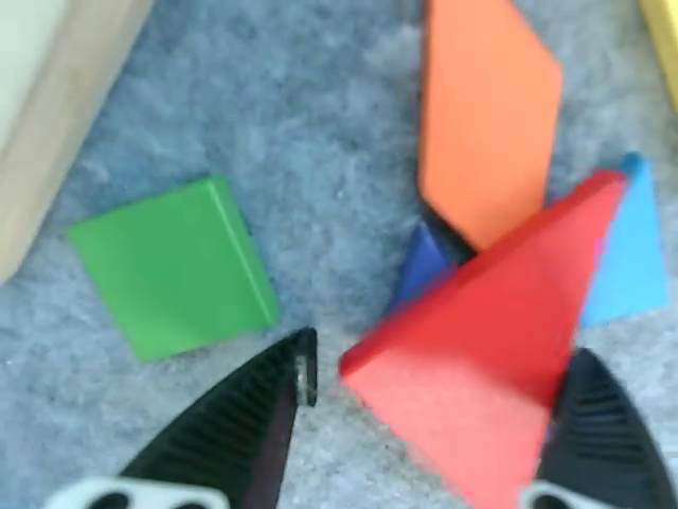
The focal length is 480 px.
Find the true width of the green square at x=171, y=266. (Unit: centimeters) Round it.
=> 4
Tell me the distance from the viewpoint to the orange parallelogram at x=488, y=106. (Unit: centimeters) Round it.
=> 9
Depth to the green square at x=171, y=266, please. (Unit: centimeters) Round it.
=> 10
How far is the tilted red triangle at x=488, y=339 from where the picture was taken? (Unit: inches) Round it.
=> 4
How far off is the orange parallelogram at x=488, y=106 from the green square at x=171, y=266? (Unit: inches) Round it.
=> 3
